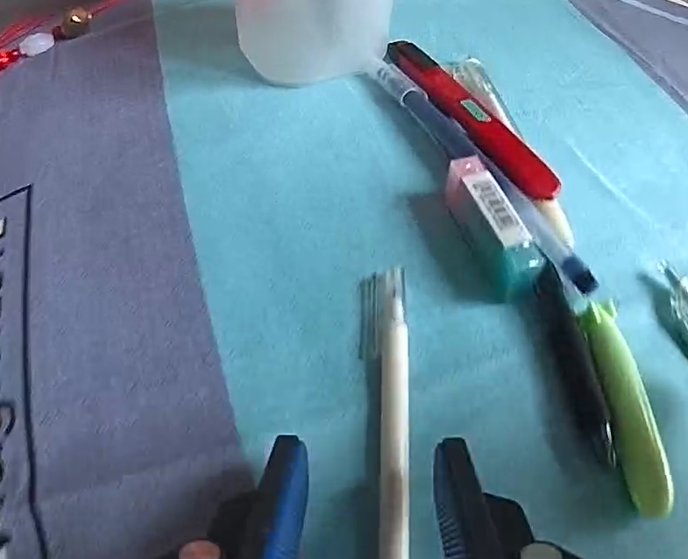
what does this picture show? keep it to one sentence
a two-jawed gripper reaches toward a slim white pen on a teal and grey cloth, with more pens, an eraser-like block, a red object and a frosted white container nearby.
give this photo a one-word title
stationery
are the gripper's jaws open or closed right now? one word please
open
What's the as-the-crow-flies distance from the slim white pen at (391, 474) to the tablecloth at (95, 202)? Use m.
approximately 0.142 metres
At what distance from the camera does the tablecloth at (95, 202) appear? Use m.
approximately 0.185 metres
